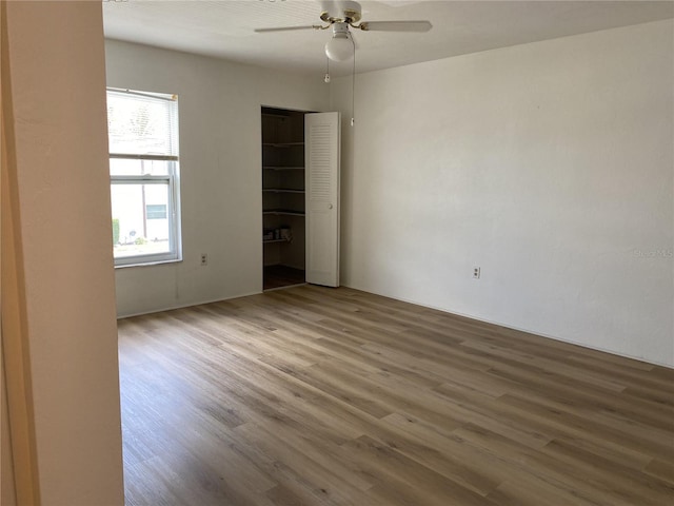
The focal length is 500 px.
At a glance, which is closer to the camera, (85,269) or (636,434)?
(85,269)

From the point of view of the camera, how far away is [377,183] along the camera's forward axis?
5.69 m

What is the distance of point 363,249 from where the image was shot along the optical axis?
19.5 ft

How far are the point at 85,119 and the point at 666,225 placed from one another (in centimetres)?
399

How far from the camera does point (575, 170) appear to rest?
4.10 metres

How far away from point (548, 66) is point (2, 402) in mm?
4422

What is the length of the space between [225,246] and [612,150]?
3.79m

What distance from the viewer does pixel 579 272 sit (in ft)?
13.6

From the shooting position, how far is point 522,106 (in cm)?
438

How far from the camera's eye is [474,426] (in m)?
2.84

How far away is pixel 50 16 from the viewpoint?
0.93 metres

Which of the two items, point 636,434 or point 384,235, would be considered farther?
point 384,235

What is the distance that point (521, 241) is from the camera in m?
4.48

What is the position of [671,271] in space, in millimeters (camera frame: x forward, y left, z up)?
(3691, -2478, -137)

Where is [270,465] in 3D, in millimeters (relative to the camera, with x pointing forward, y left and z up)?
(2414, 324, -1028)

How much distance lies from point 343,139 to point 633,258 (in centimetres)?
340

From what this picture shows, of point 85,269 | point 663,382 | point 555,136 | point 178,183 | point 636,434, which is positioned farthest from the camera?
point 178,183

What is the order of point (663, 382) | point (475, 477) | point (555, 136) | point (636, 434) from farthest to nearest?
point (555, 136) > point (663, 382) > point (636, 434) > point (475, 477)

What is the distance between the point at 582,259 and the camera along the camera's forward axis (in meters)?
4.11

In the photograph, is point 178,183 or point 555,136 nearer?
point 555,136

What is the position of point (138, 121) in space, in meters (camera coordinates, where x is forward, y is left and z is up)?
(4.71, 1.88, 1.24)

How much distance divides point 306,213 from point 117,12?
320 cm

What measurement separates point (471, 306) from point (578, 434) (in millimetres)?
2248
